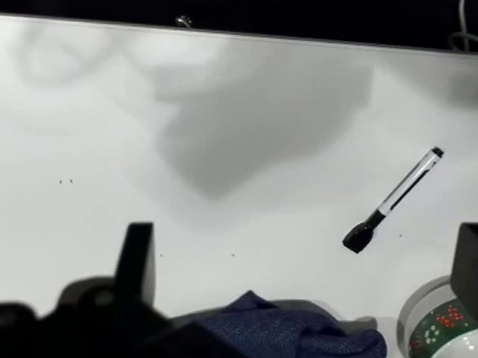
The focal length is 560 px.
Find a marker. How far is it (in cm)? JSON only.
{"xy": [356, 240], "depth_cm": 52.2}
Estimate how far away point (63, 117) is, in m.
0.50
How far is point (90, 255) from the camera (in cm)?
55.8
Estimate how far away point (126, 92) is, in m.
0.48
